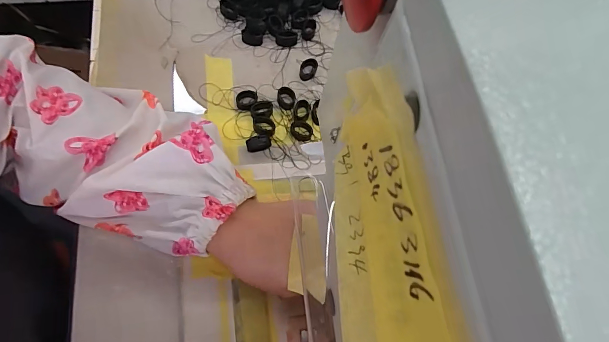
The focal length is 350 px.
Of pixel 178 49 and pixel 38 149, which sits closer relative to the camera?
pixel 38 149

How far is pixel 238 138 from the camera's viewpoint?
1.035 feet

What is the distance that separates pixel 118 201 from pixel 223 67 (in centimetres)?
16.5

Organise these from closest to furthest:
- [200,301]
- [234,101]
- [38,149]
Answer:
[38,149]
[200,301]
[234,101]

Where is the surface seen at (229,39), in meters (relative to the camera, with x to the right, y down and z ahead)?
(-0.074, -0.127, 0.347)

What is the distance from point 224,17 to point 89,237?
243 millimetres

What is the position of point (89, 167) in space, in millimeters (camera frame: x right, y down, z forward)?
(-148, -2, 238)

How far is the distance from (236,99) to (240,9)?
105 millimetres

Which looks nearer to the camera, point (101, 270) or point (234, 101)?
point (101, 270)

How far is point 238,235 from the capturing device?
238mm

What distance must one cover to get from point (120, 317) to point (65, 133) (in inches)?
5.44

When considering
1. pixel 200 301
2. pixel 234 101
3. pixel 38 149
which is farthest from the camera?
pixel 234 101

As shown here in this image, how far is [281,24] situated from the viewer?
0.362 meters

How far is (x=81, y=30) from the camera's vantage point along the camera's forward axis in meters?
0.782

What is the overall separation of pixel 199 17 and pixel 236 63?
0.067 meters

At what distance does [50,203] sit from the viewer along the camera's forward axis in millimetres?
254

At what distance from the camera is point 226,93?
327mm

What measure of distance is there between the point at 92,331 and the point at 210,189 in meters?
0.139

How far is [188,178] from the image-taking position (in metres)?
0.237

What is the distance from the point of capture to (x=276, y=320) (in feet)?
0.868

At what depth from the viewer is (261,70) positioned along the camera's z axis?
1.118ft

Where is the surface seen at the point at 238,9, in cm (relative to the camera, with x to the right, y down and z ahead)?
(-6.9, -16.4, 36.4)
